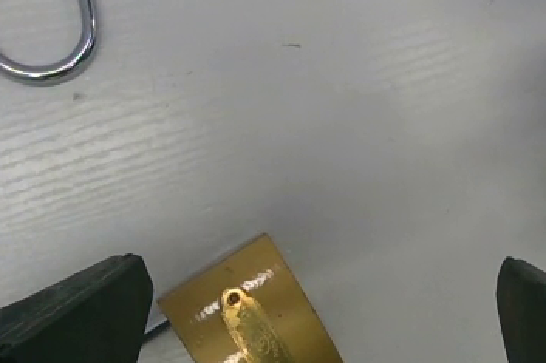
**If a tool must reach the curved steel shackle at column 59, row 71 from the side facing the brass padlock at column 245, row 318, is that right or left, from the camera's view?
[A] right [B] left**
A

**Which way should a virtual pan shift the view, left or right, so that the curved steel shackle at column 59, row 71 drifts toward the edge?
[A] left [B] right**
B

